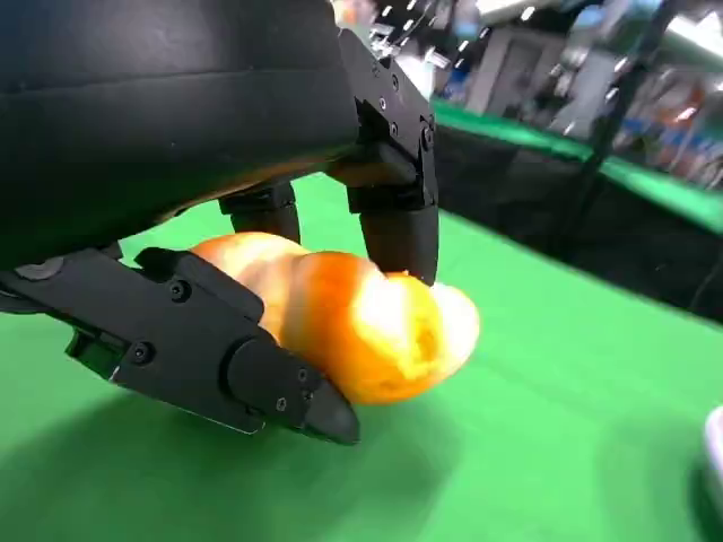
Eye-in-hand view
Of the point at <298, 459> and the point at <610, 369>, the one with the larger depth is the point at <610, 369>.
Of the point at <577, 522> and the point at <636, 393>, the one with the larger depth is the point at <636, 393>.
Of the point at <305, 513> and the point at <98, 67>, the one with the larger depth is the point at <305, 513>.
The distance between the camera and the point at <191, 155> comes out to 0.062 m.
